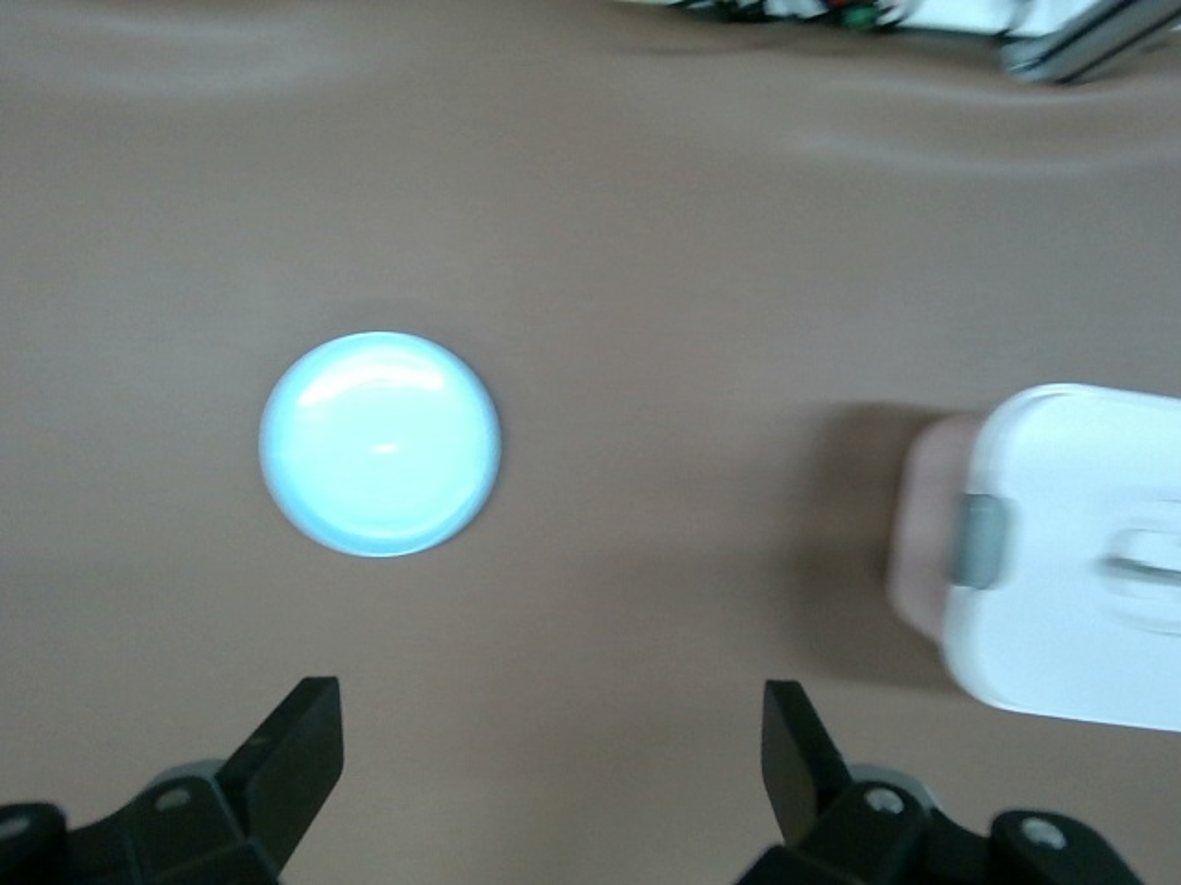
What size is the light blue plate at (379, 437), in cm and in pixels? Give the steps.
True size ≈ 19.4 cm
Edge pixels: (261, 444), (499, 444)
Size in the image = 499 − 261 = 238 px
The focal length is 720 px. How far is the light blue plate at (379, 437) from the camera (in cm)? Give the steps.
Depth = focal length × true size / size in the image = 720 × 19.4 / 238 = 58.7 cm
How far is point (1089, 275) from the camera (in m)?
0.657
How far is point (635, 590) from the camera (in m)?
0.633
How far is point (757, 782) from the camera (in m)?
0.651
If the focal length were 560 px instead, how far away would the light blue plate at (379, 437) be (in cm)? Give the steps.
Depth = focal length × true size / size in the image = 560 × 19.4 / 238 = 45.6 cm
